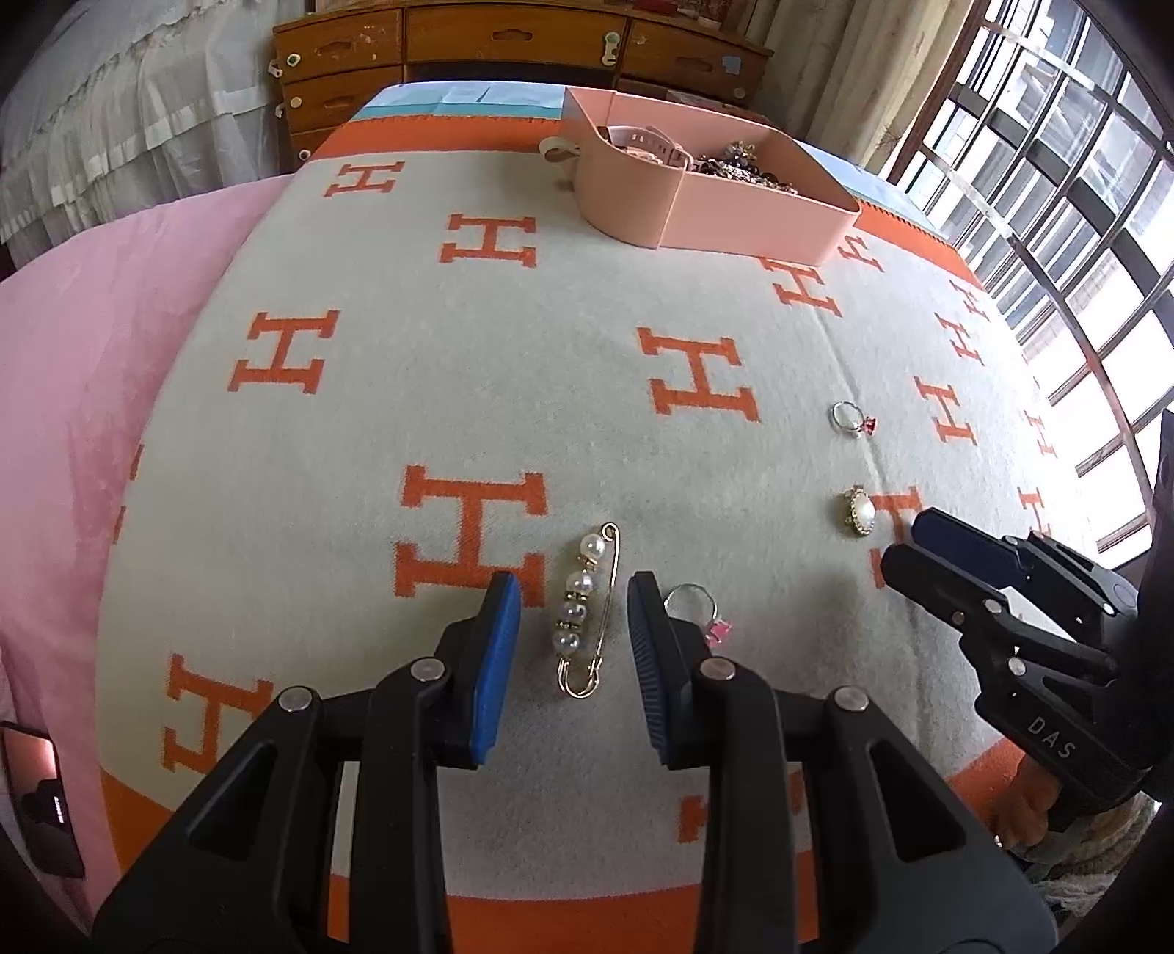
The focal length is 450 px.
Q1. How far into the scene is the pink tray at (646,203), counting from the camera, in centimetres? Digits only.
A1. 19.1

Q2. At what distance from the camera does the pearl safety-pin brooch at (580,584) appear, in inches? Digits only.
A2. 5.1

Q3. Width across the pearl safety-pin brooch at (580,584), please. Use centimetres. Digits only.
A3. 1.5

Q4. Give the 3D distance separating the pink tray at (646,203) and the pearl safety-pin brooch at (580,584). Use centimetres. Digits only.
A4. 17.5

